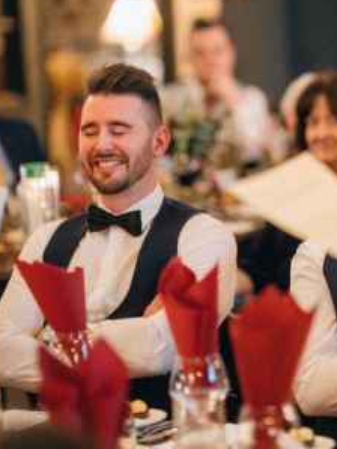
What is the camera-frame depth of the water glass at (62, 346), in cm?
404.4
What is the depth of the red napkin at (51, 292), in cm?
401.1
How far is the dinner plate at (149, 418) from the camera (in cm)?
442.8
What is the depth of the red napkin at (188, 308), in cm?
356.0
